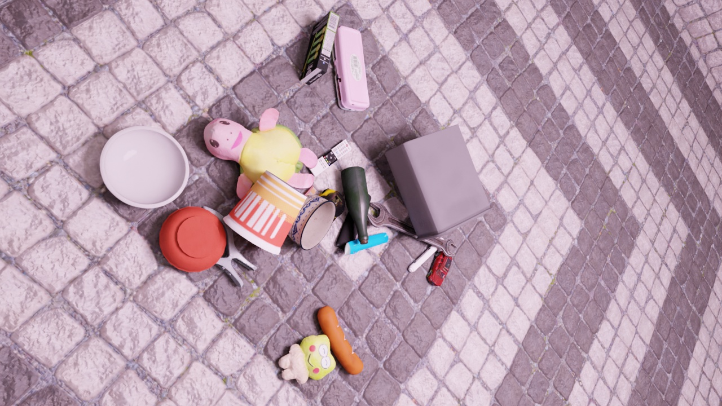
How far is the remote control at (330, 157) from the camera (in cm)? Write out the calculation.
Edges: (311, 172), (349, 143)
Real size across the line of sight ≈ 10.9 cm
Size in the image = √((349 - 311)² + (172 - 143)²) = 48 px
Focal length ≈ 520 px
Depth = focal length × real size / size in the image = 520 × 10.9 / 48 = 118.1 cm
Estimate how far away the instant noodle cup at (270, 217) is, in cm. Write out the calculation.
Edges: (285, 182), (246, 240)
Real size across the line of sight ≈ 13.4 cm
Size in the image = √((285 - 246)² + (240 - 182)²) = 70 px
Depth = focal length × real size / size in the image = 520 × 13.4 / 70 = 99.5 cm
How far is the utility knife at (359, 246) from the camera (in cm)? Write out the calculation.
Edges: (344, 250), (388, 235)
Real size across the line of sight ≈ 10.6 cm
Size in the image = √((388 - 344)² + (250 - 235)²) = 46 px
Depth = focal length × real size / size in the image = 520 × 10.6 / 46 = 119.8 cm
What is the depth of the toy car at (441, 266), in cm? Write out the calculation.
Edges: (445, 255), (432, 285)
Real size across the line of sight ≈ 8.2 cm
Size in the image = √((445 - 432)² + (285 - 255)²) = 33 px
Depth = focal length × real size / size in the image = 520 × 8.2 / 33 = 129.2 cm
